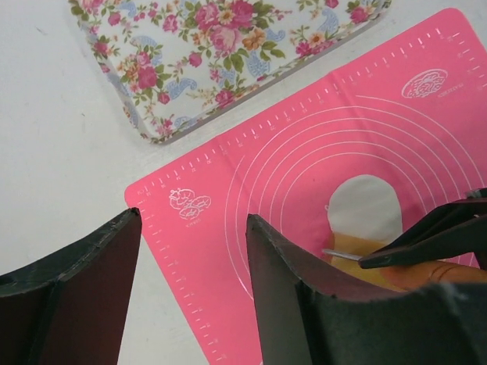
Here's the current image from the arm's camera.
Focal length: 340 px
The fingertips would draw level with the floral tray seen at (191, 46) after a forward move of 10.6 inches.
